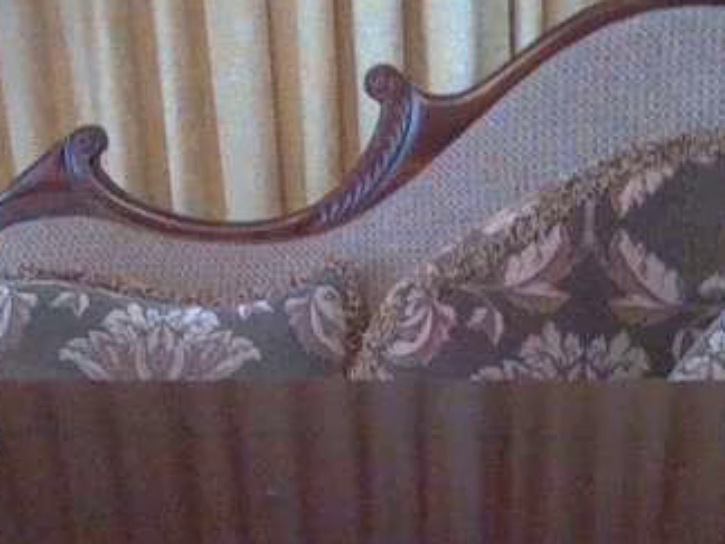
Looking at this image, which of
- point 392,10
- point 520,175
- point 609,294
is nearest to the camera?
point 609,294

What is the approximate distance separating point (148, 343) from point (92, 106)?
96.1cm

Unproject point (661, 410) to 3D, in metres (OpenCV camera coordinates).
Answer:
(0.130, 0.060, 0.377)

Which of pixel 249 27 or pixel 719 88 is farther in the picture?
pixel 249 27

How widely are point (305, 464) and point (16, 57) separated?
2.082 m

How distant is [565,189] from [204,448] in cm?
103.9

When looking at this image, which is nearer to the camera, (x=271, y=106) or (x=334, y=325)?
(x=334, y=325)

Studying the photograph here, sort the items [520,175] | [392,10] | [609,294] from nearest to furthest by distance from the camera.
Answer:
[609,294], [520,175], [392,10]

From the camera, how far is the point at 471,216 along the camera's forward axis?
4.952 ft

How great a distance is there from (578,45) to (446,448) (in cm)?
128.5

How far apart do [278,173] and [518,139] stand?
2.588 ft

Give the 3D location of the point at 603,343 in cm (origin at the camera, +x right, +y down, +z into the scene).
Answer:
(34.7, 10.4, 126.6)

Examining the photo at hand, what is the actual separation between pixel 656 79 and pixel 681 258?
35.3cm

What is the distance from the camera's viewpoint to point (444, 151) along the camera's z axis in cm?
157.0

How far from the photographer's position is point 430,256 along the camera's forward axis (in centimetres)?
151.8

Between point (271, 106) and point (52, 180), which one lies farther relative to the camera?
point (271, 106)

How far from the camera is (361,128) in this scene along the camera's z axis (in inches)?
82.22

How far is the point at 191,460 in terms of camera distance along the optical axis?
348 mm

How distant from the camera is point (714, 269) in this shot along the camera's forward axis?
1.242m

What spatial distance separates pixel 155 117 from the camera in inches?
85.16

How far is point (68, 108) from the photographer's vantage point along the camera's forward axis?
2.192m

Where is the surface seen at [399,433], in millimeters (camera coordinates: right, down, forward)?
(16, 68, 367)

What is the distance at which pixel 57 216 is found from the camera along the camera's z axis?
1.648 metres
